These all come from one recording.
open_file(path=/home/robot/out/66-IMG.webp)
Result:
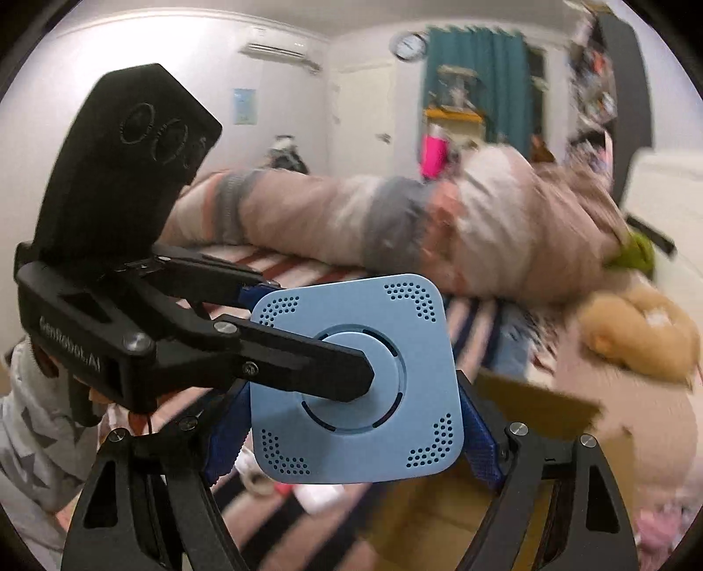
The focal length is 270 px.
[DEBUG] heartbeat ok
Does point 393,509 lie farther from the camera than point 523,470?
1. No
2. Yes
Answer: 2.
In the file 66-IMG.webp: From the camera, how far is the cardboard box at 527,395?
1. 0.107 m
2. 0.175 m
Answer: 2.
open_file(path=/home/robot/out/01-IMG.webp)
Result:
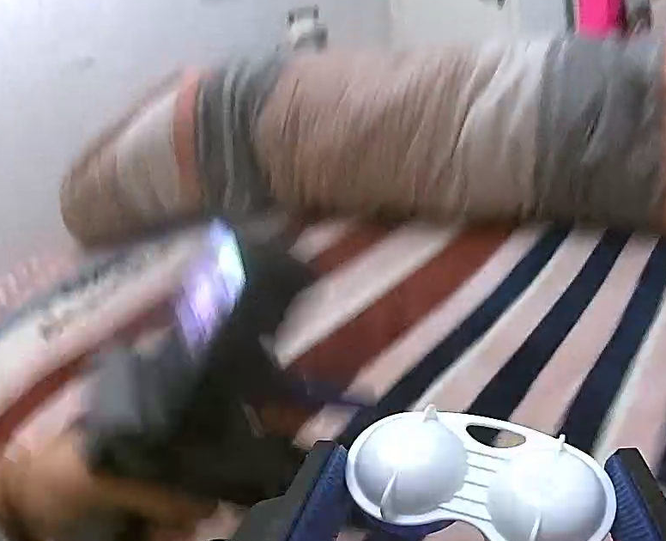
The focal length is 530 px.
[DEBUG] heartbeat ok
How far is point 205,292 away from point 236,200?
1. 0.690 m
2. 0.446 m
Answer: 1.
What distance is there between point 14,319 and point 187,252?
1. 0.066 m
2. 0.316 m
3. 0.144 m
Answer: 2.
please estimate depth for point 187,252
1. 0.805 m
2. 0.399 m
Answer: 1.
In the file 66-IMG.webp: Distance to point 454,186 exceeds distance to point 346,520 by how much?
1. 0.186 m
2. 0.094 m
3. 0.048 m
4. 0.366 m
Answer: 4.
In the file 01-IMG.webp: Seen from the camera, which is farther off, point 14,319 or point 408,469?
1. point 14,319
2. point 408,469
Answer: 1.
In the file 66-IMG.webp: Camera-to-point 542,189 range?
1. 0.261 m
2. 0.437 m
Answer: 2.
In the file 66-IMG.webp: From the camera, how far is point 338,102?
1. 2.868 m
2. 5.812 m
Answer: 1.
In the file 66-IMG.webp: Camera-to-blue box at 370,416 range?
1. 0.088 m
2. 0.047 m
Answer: 1.
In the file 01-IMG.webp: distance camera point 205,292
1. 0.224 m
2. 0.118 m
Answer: 1.
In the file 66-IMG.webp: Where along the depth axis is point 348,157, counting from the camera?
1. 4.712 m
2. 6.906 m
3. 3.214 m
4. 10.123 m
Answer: 3.
